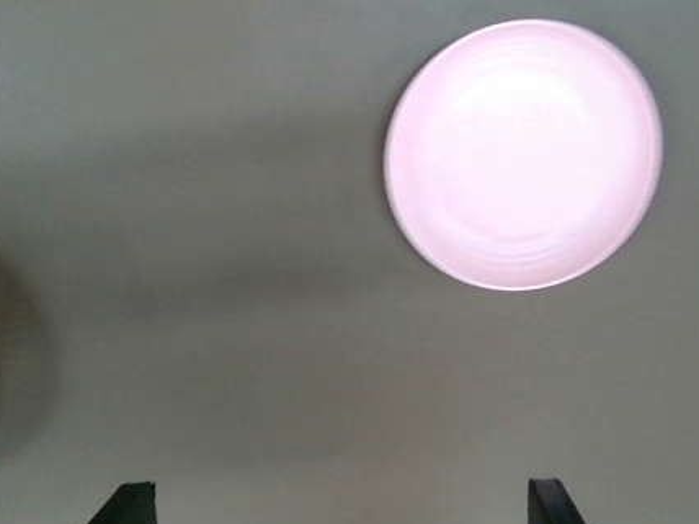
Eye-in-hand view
<question>I'd like to know which is nearer the camera: the surface at x=190, y=402 or the pink plate at pixel x=523, y=154. Reply in plain English.</question>
<answer>Looks like the pink plate at pixel x=523, y=154.</answer>
<question>Can you tell how far the surface at x=564, y=164 is from the camera? Reply in plain English.</question>
<answer>Roughly 18.4 inches.</answer>
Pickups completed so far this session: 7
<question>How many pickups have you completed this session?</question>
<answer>I have completed 7 pickups so far this session.</answer>
<question>What is the depth value of the surface at x=186, y=69? Reply in plain English.</question>
<answer>About 18.5 inches from the camera.</answer>
<question>Tell me how far into the scene the surface at x=358, y=273 sits, measured from the camera. Reply in plain English.</question>
<answer>Estimated at 20.1 inches.</answer>
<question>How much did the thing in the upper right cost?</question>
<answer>I can't tell its price.</answer>
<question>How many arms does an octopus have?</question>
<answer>An octopus has eight arms.</answer>
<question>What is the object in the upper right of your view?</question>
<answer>It's a pale pink plate.</answer>
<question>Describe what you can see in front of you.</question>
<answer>A round, pale pink plate lies on a plain grey surface, with bright light washing out its middle. Two dark gripper fingertips show at the bottom edge, and a blurry brownish shape or shadow is at the left edge.</answer>
